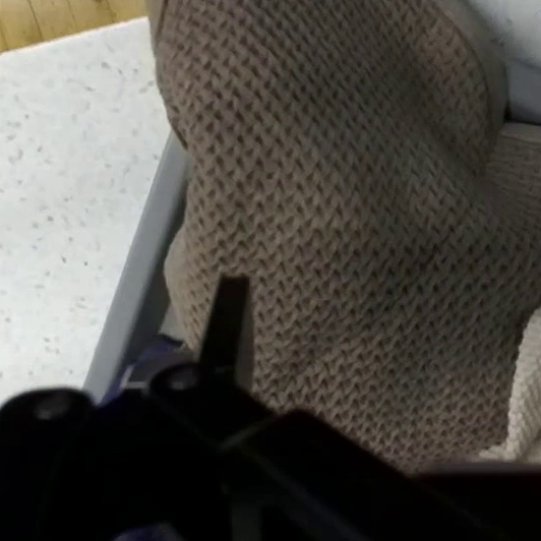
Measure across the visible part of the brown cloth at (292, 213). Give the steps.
Real span ≈ 13.6 cm
Endpoints: (182, 325), (477, 27)
Span in the image = √((477 − 182)² + (325 − 27)²) = 419 px
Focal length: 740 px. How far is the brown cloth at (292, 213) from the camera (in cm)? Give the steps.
Distance from the camera = focal length × real span ÷ span in the image = 740 × 13.6 ÷ 419 = 24.0 cm
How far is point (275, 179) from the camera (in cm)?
21.2
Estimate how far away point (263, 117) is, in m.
0.211
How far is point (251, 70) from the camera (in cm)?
21.2
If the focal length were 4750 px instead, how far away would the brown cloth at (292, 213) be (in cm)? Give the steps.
Distance from the camera = focal length × real span ÷ span in the image = 4750 × 13.6 ÷ 419 = 154.2 cm
